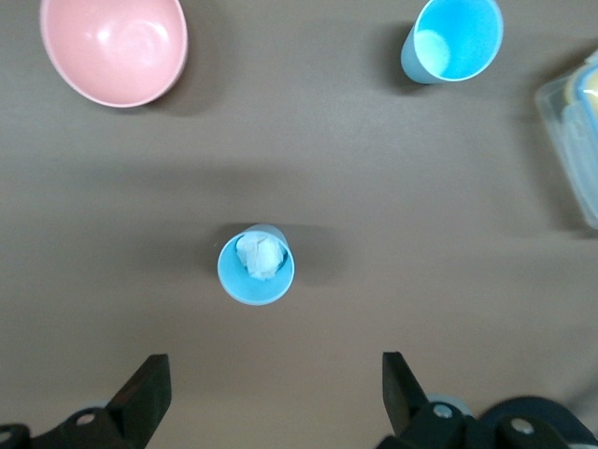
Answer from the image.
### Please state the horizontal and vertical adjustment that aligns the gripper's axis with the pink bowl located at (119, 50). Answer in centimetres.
The in-plane displacement from the gripper axis to the pink bowl located at (119, 50) amounts to 17.6 centimetres to the left and 21.6 centimetres up.

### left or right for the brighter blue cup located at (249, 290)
I'd say left.

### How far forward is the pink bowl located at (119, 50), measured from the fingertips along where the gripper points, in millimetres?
Around 237 millimetres forward.

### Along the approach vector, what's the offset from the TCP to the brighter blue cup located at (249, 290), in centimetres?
The brighter blue cup located at (249, 290) is 22.3 centimetres ahead.

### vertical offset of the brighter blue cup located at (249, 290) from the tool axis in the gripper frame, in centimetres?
For the arm to point straight at the brighter blue cup located at (249, 290), its up/down shift in the gripper's frame is 3.5 centimetres down.

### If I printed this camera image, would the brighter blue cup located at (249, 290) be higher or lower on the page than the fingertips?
In the camera image, the brighter blue cup located at (249, 290) appears higher than the fingertips.

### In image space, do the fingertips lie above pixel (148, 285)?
No.

